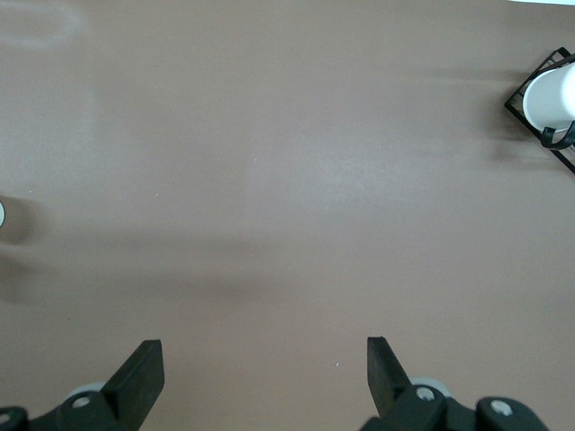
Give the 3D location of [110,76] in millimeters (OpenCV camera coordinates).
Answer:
(-314, -246, 605)

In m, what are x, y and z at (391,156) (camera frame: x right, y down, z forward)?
(0.178, -0.106, 0.609)

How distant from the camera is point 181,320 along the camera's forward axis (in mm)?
629

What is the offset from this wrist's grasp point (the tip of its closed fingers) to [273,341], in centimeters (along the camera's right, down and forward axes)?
(-1.9, 16.7, 46.6)

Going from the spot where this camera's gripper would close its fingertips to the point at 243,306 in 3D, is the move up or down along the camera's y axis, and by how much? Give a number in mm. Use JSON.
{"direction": "down", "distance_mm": 102}

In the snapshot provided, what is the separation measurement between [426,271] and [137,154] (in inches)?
21.78

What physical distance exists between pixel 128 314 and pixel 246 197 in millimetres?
303

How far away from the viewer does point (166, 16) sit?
599 mm

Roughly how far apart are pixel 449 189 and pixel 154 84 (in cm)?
55.0

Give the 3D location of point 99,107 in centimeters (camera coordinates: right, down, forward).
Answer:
(-33.6, -19.4, 60.8)

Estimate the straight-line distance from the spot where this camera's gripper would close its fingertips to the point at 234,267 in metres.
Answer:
0.468

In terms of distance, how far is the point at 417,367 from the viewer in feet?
2.067

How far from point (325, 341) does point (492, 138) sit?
466mm

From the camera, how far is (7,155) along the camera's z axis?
614 mm

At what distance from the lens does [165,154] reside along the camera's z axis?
0.612m

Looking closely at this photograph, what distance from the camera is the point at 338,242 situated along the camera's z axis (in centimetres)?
61.9

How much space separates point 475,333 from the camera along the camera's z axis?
62.5 cm

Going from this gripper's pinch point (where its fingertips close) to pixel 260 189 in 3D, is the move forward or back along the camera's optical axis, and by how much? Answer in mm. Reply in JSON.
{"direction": "forward", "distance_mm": 451}

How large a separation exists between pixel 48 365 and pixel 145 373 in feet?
2.208

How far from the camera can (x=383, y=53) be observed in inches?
23.56

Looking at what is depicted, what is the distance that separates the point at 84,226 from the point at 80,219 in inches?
0.56

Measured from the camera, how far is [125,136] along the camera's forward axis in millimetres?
611
